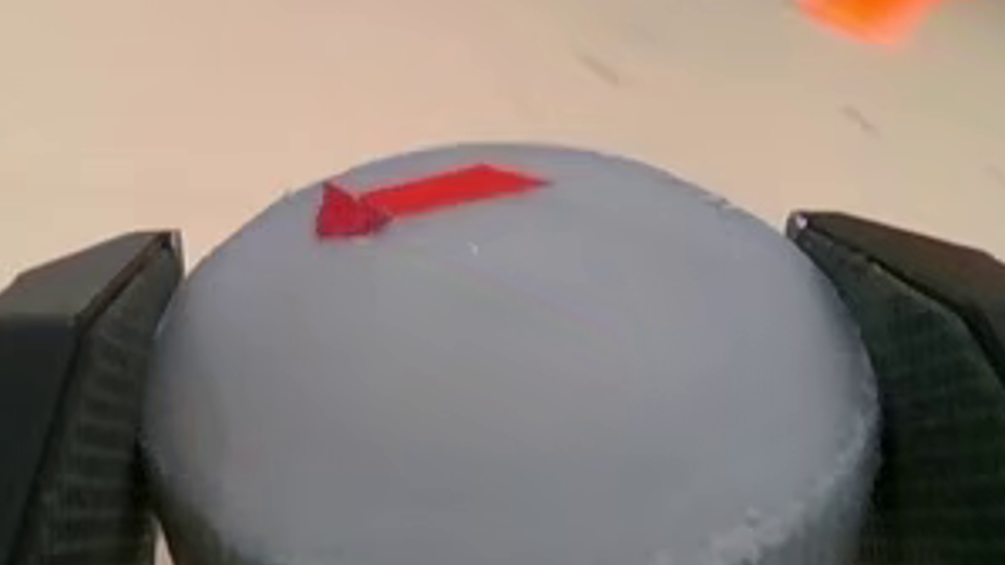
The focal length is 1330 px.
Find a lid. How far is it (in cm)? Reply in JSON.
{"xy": [512, 425], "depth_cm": 8.0}
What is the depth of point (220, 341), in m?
0.090
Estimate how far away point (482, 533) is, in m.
0.073
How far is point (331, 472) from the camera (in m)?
0.078
